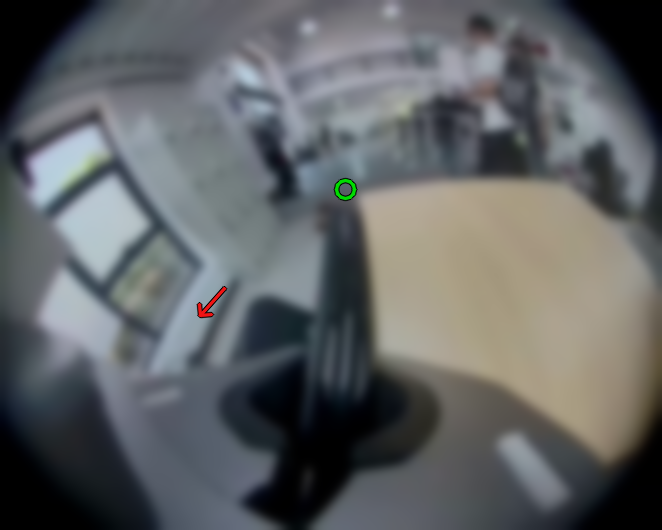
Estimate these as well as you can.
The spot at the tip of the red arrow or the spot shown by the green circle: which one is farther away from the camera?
The spot shown by the green circle.

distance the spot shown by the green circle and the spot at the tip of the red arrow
About 2.21m.

